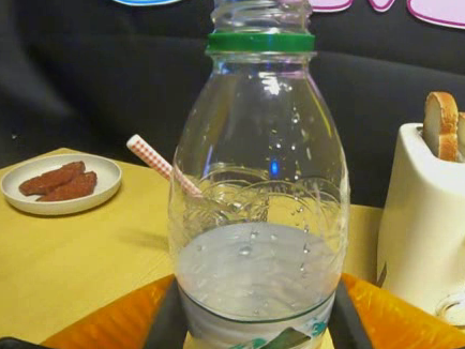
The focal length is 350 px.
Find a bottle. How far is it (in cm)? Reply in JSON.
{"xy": [258, 206], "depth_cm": 9.2}
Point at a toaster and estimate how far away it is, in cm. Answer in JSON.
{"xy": [463, 219], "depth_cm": 20.4}
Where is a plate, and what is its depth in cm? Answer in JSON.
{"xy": [106, 168], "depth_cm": 56.5}
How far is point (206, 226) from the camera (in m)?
0.096
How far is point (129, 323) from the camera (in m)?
0.096
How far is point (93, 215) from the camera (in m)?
0.435
